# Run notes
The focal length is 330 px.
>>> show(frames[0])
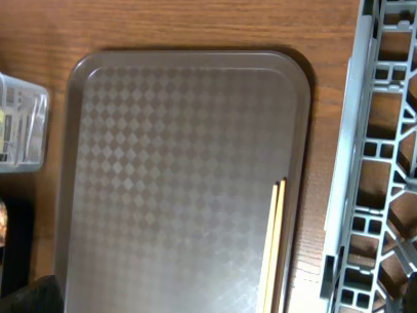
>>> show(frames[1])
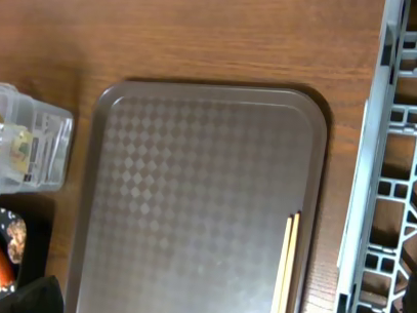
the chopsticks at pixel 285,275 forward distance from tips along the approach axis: 19.5 centimeters.
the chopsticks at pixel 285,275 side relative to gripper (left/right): Right.
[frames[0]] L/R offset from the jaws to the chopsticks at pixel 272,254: Right by 3.5 centimeters.
